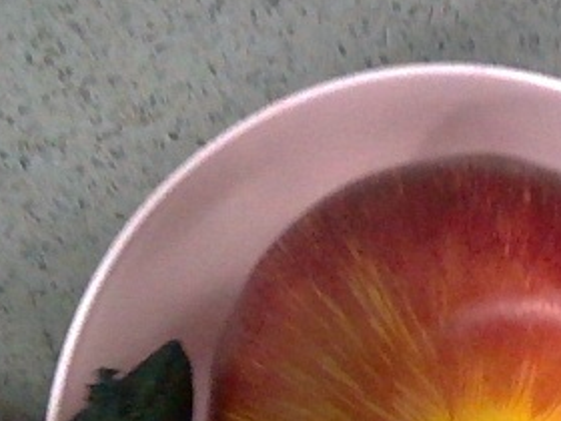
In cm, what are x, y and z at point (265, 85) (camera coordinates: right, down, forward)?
(-0.3, -2.8, 18.5)

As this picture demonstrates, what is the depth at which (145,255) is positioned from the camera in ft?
0.42

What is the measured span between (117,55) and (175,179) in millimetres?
76

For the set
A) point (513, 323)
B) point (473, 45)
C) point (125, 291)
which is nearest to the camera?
point (513, 323)

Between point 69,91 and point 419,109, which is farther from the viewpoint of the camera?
point 69,91

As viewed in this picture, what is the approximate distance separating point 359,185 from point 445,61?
9.5 cm

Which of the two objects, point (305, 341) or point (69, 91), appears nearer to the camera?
point (305, 341)

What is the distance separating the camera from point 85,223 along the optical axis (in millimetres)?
181

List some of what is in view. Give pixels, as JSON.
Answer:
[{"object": "bowl", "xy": [369, 149]}]

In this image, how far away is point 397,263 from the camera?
0.09 metres

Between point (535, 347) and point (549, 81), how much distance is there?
0.06 meters

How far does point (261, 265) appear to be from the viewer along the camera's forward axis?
0.10m

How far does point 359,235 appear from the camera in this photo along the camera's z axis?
0.09 metres

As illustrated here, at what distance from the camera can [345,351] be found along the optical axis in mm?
87

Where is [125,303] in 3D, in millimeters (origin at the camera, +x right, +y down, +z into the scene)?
(-23, 14, 128)

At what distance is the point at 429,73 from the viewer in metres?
0.13

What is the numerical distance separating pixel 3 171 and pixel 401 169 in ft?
0.39

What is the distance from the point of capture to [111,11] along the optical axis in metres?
0.20
